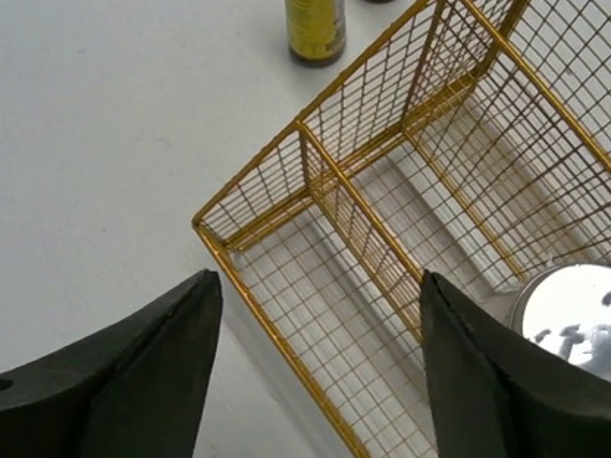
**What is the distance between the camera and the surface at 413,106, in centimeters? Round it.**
39 cm

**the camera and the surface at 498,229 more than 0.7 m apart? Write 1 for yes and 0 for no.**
0

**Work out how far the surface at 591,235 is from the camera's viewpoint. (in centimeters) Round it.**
40 cm

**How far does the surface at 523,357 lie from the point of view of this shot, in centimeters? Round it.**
9 cm

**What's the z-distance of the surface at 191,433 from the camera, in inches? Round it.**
5 in

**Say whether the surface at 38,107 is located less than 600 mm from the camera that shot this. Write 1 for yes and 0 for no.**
1

